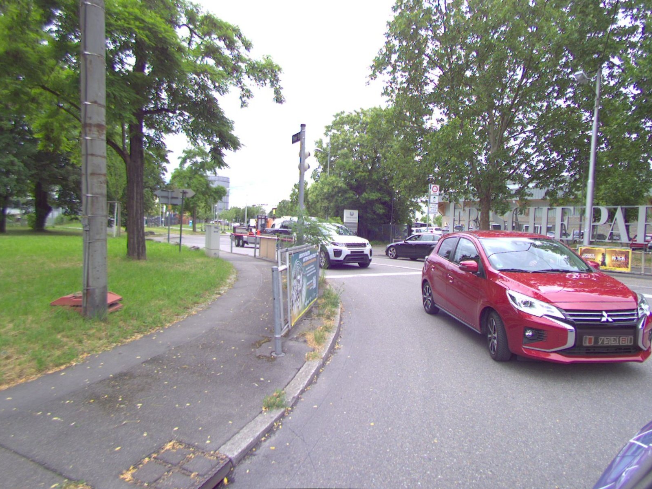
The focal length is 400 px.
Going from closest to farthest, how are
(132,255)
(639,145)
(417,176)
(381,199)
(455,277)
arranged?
(455,277) < (132,255) < (639,145) < (417,176) < (381,199)

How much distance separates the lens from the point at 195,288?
7.34m

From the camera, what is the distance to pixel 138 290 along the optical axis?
675 cm

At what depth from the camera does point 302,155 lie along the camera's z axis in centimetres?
888

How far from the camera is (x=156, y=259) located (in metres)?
11.7

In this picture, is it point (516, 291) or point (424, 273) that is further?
point (424, 273)

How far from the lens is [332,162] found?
1763 inches

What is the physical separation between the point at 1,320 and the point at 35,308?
532 mm

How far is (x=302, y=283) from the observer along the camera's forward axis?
564cm

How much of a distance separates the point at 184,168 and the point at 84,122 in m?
62.6

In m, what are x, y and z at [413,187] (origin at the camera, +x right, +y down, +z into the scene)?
(5.70, -3.58, 26.49)

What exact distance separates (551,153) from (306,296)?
27157 mm

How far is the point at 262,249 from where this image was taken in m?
16.3

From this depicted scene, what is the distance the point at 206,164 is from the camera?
6000 centimetres

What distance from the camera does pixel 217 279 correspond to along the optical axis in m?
8.74

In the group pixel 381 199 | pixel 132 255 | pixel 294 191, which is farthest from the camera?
pixel 294 191

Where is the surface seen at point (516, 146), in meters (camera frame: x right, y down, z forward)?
(12.29, -6.09, 26.27)

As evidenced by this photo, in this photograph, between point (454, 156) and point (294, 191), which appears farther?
point (294, 191)

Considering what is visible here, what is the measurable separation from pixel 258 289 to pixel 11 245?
1038 cm

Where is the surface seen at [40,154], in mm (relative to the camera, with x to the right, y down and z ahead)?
(-17479, -5274, 24320)

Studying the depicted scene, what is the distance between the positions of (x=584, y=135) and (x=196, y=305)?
31304 millimetres

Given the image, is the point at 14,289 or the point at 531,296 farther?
the point at 14,289

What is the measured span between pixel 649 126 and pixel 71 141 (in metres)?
23.8
